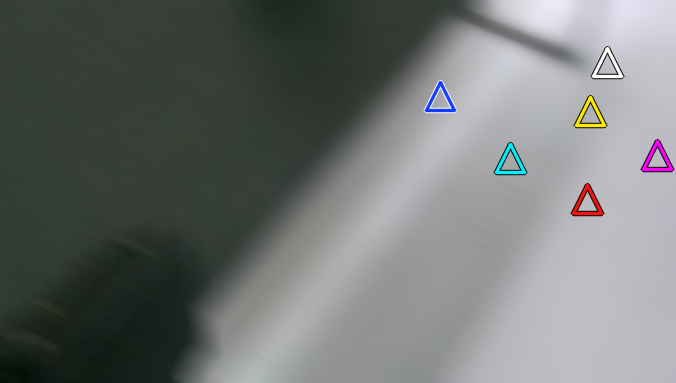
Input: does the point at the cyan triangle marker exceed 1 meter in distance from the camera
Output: no
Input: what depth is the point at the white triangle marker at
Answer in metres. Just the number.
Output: 0.513
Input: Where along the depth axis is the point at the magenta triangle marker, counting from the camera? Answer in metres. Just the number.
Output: 0.454
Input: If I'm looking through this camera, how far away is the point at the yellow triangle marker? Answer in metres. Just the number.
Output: 0.487
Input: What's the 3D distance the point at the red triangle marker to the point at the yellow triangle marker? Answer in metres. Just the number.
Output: 0.093
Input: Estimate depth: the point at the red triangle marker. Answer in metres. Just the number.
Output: 0.443
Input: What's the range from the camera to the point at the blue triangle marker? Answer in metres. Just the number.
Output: 0.515
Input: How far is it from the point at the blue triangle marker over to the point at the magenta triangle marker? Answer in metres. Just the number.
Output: 0.195
